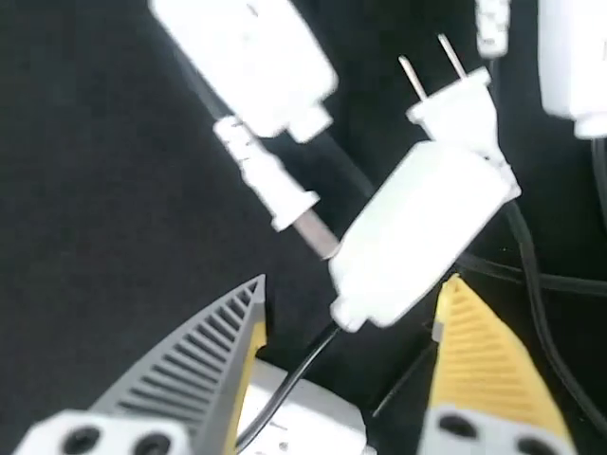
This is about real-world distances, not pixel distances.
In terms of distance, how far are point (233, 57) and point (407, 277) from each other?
7.4 cm

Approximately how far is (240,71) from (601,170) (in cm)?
11.4

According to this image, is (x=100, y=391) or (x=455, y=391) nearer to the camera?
(x=455, y=391)

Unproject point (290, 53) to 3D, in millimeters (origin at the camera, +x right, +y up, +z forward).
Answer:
(-1, 46, 118)

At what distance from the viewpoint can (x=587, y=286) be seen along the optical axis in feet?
0.46

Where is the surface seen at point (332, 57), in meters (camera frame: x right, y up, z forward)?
(0.012, 0.051, 0.133)

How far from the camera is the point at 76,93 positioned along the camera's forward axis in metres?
0.14

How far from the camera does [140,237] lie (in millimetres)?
147

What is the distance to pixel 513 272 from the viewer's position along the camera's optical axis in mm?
143

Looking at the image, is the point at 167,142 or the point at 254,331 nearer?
the point at 254,331

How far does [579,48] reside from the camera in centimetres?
11.4

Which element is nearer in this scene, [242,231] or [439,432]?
[439,432]

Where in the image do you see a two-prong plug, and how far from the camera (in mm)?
(454, 94), 122 mm

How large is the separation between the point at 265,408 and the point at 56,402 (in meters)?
0.08

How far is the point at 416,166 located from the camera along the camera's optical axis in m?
0.11

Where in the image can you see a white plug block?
[418,228]

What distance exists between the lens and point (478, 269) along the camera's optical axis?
0.14m

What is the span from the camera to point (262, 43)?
0.382 feet

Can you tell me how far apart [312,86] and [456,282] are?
0.07 m
